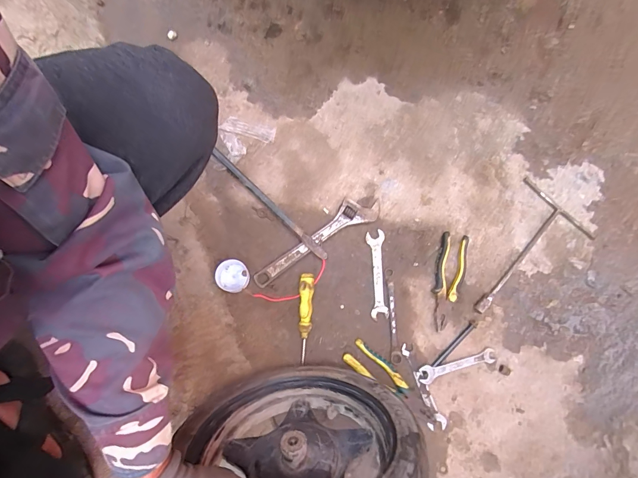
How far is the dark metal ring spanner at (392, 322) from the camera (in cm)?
67.6
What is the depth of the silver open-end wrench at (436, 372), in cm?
65.7
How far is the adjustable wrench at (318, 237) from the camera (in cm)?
70.4
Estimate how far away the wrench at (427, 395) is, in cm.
65.2
